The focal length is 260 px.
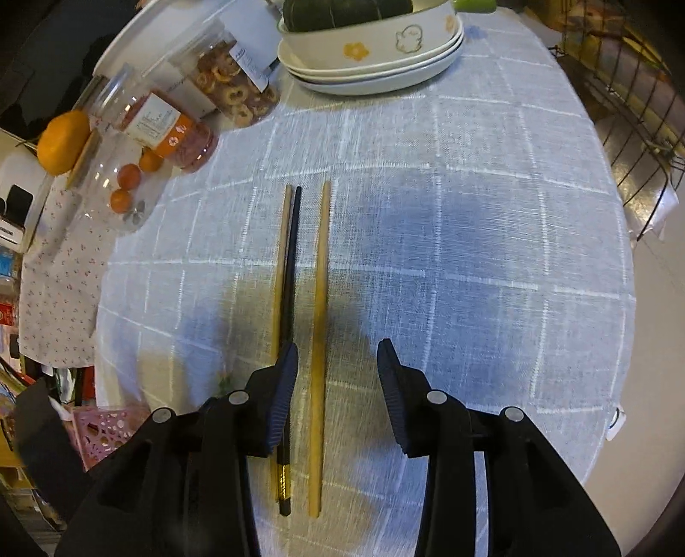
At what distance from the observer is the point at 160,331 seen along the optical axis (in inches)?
8.55

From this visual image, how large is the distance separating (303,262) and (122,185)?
1.097 feet

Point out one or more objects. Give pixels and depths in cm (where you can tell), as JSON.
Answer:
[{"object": "flower-printed bowl", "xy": [385, 41]}, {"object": "pale blue cloth", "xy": [471, 214], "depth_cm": 14.1}, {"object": "dark green squash", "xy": [342, 13]}, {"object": "orange-labelled jar", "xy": [171, 133], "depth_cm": 18.4}, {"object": "wire rack", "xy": [633, 142]}]

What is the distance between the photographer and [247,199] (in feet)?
0.662

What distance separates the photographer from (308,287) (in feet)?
0.554

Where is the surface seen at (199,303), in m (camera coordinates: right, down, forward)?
(-0.117, 0.017, 0.202)

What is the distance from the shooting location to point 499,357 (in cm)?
12.3

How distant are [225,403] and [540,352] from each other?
156mm

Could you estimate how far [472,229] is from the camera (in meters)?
0.139

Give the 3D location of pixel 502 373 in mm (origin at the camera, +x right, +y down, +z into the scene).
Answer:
(92, 50, 120)

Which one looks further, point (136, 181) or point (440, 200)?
point (136, 181)

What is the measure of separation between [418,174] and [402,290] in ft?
0.253

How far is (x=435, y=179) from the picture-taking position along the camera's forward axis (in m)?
0.152

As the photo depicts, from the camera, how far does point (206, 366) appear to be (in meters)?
0.189

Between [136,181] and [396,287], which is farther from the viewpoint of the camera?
[136,181]

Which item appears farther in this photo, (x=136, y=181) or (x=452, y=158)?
(x=136, y=181)

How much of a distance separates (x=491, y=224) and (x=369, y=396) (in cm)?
12.5

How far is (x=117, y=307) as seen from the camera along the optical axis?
0.864 ft
